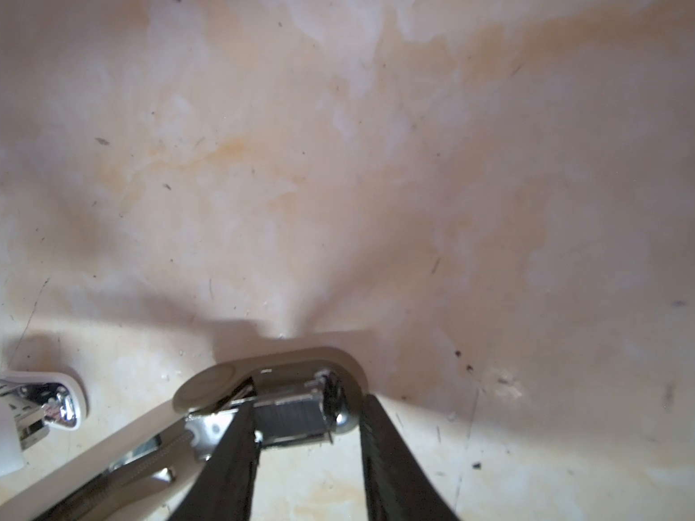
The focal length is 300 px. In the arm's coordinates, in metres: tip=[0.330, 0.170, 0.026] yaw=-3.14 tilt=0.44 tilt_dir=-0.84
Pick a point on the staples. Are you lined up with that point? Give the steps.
Staples: pixel (290, 414)
Where the gripper would land: (303, 418)
Error right in the picture ≈ -0.003 m
Error up in the picture ≈ 0.002 m
Picture right, in the arm's axes = (cos(yaw), sin(yaw)) = (cos(-3.14), sin(-3.14)) = (-1.000, -0.002)
Picture up, in the arm's axes = (-sin(yaw), cos(yaw)) = (0.002, -1.000)
Move = error right × picture right + error up × picture up = -0.003 × (-1.000, -0.002) + 0.002 × (0.002, -1.000) = (0.003, -0.002) m
New position = tip + move = (0.330, 0.170) + (0.003, -0.002) = (0.333, 0.168) m
Length of the move = √(0.003² + (-0.002)²) = 0.004 m
Lined up (within 0.02 m)? 0.004 < 0.02, so yes
